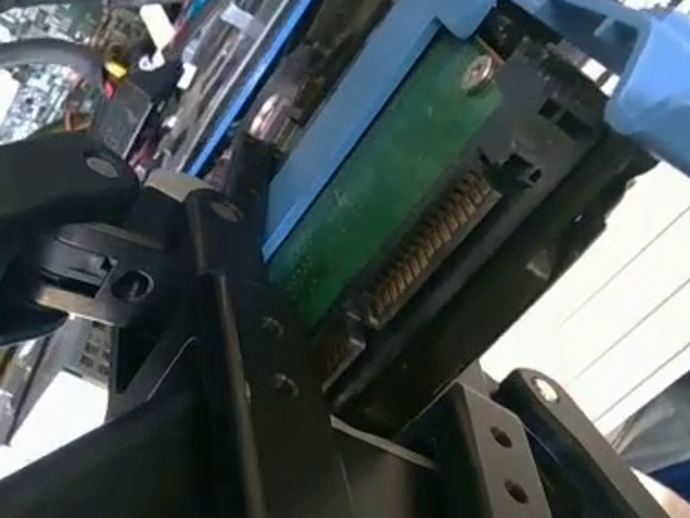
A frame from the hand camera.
How much distance separates the camera from the spot at pixel (659, 306)? Use inches.
That's 17.5 in.
What is the distance between the spot at pixel (659, 306) and the spot at pixel (335, 313), measured point to point? Use inches.
roughly 15.0 in
distance from camera to the spot at pixel (372, 114)? Use inches.
The camera is 4.8 in from the spot at pixel (372, 114).
Report the depth value at the spot at pixel (465, 59). Use inches.
The camera is 4.3 in from the spot at pixel (465, 59).
dist the spot at pixel (465, 59) to the spot at pixel (116, 513)? Use inches.
My estimate is 3.1 in.
